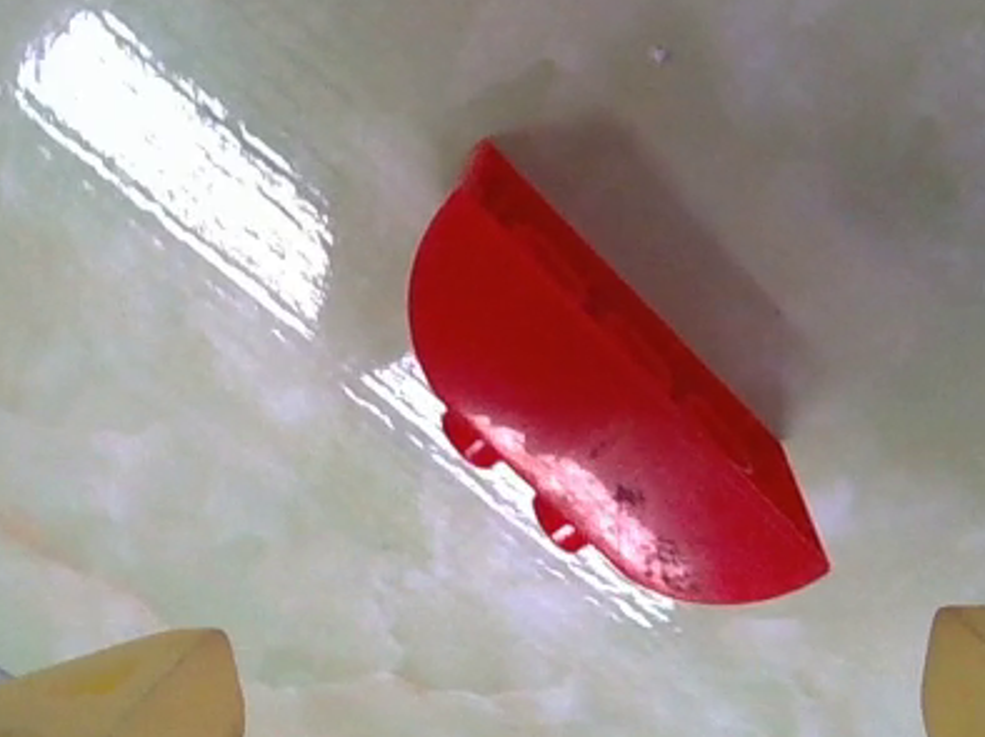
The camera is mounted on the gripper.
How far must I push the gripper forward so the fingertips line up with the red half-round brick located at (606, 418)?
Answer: 2.4cm in the pointing direction.
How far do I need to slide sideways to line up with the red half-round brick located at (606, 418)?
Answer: Roughly 0.3cm to the right for the red half-round brick located at (606, 418).
